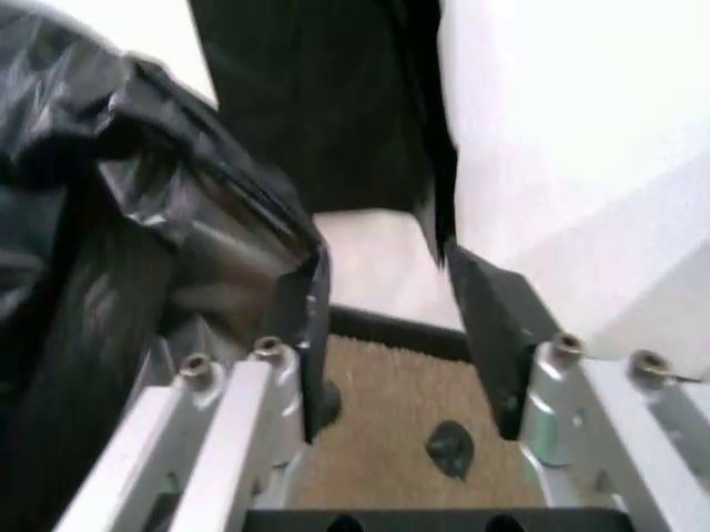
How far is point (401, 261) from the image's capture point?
20.48 inches

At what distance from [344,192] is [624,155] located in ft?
1.00

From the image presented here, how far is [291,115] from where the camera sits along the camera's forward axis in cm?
41.5

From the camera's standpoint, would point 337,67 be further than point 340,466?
No

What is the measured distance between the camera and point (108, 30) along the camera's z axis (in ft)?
1.46

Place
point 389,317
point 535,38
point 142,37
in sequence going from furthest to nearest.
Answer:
point 389,317, point 142,37, point 535,38

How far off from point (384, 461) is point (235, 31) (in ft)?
1.47

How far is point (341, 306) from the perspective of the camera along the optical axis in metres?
0.60

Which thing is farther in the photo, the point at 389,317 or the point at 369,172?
the point at 389,317

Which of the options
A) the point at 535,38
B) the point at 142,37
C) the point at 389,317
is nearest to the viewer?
the point at 535,38

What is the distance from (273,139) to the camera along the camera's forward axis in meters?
0.43

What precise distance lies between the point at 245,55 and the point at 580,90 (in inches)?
13.39

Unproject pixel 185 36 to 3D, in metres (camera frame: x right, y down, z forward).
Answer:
(-0.193, -0.209, 0.424)

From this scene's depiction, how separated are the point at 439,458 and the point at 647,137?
1.239ft

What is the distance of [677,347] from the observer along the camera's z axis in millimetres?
468

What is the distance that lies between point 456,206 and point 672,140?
0.21m

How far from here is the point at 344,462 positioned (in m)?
0.52

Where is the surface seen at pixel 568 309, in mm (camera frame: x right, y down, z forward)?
(298, 39, 484)

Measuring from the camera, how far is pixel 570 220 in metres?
0.42

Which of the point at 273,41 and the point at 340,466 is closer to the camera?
the point at 273,41

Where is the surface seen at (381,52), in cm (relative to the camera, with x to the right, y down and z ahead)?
(3.2, -16.6, 36.3)

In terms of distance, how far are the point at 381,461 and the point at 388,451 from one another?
16mm

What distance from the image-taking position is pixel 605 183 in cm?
38.4
